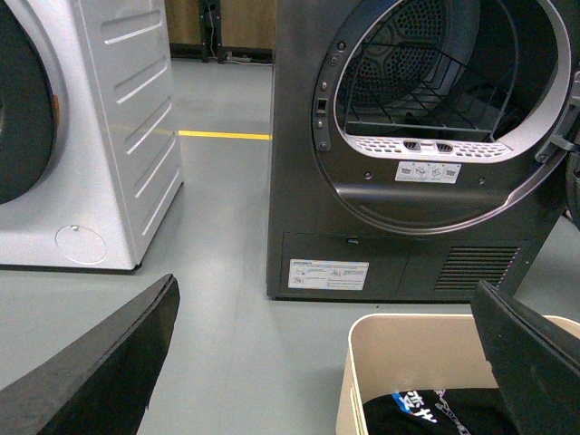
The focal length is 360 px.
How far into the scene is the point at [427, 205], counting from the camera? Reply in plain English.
Seen from the camera, the point at [427, 205] lies at a depth of 69.7 centimeters.
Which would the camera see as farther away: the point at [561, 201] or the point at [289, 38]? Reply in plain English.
Of the point at [561, 201] and the point at [289, 38], the one sitting further away is the point at [561, 201].
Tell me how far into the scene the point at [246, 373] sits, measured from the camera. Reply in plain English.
The z-distance from the camera to the point at [246, 373] is 67.7 centimeters.
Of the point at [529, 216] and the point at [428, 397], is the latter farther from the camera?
No.
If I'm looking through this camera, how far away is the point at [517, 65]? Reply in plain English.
From the lens, the point at [517, 65] is about 69.0 centimeters away.
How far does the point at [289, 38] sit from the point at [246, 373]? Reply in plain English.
The estimated distance from the point at [289, 38] to the point at [246, 373] is 58.1 centimeters.
